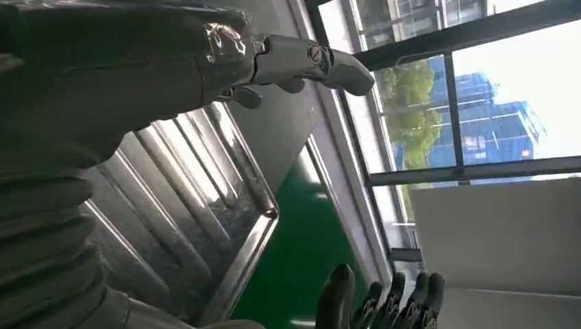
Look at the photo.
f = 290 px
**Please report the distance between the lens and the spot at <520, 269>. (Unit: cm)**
272 centimetres

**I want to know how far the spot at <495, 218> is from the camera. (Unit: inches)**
101 inches

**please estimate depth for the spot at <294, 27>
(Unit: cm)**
211 centimetres

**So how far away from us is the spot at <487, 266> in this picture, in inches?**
111 inches

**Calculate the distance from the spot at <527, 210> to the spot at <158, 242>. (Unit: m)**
3.01 metres

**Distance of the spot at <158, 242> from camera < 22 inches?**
Yes

